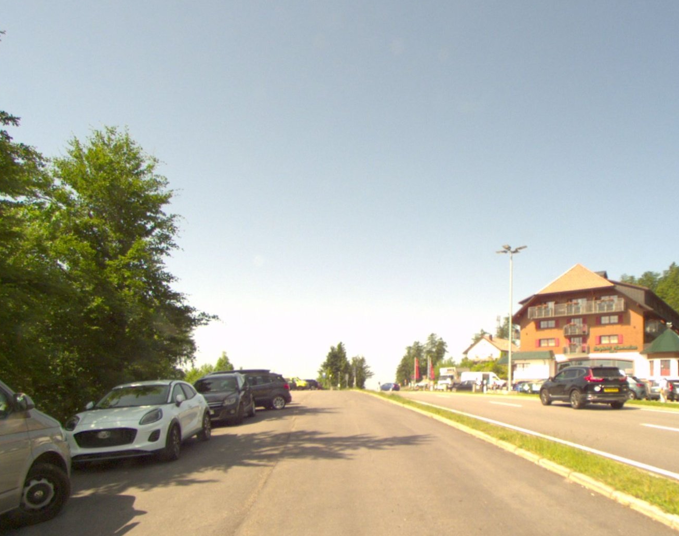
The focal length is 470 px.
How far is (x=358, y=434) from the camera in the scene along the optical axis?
11540 millimetres

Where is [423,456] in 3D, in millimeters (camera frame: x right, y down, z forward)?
(1597, 3483, 8217)

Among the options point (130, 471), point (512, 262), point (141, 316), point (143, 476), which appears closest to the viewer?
point (143, 476)

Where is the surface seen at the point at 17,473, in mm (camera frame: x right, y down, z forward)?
(-3303, 2155, 5069)

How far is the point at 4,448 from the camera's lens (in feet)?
16.3

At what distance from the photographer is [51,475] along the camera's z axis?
5.67 m

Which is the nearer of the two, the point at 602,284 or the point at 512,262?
the point at 512,262

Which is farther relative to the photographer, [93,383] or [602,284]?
[602,284]

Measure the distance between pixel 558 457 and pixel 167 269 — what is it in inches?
642

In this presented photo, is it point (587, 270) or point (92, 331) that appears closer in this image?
point (92, 331)

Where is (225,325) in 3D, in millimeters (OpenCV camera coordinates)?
(-4233, 2319, 19032)

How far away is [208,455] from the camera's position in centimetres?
975

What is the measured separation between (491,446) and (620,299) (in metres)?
65.9

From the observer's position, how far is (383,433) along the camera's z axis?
37.6ft

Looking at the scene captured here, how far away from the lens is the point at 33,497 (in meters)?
5.26

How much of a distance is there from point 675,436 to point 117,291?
16.0 meters

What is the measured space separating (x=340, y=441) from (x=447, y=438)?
8.20 feet

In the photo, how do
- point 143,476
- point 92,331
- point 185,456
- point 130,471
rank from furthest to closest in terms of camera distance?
point 92,331 → point 185,456 → point 130,471 → point 143,476

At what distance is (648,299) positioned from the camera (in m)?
62.4

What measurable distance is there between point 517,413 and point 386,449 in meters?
8.88

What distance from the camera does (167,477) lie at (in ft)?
26.8

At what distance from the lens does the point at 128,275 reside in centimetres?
1599

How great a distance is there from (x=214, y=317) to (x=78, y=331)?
527 centimetres
